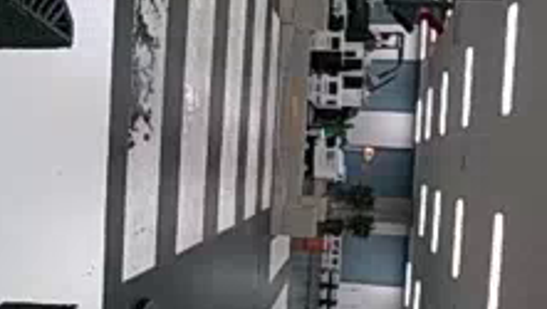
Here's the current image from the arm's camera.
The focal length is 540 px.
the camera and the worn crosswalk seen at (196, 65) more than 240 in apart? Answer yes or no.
No.

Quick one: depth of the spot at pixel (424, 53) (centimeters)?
1231.5

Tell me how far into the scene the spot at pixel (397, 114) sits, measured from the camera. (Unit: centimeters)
1266.9

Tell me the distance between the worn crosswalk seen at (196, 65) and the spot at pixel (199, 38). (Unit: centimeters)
17.3

